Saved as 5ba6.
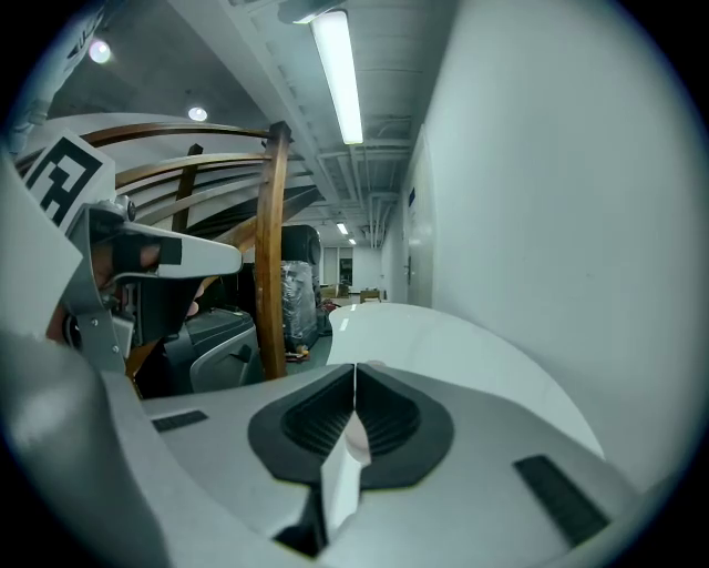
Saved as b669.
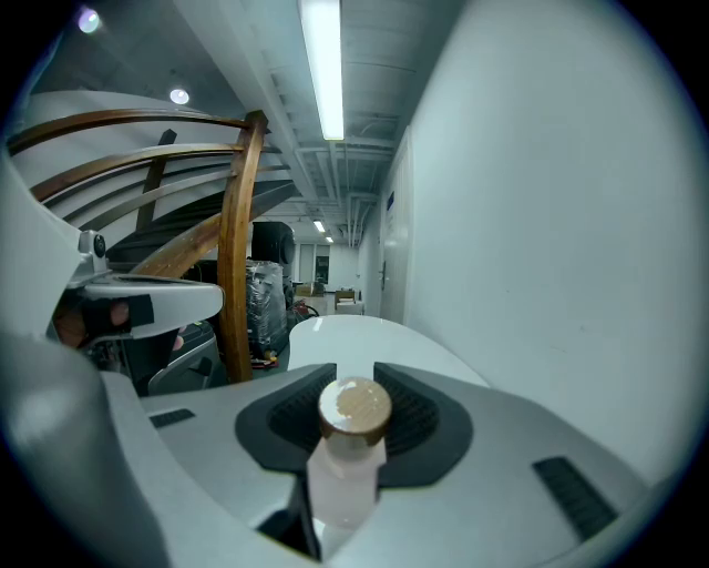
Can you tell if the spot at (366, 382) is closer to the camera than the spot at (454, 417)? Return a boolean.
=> false
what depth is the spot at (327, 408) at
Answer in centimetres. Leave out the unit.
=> 7.0
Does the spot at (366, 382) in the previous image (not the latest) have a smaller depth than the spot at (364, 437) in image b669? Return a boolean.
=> false
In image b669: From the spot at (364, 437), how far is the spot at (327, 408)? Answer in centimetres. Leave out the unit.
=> 2.2
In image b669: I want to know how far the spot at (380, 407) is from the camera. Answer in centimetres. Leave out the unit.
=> 7.2
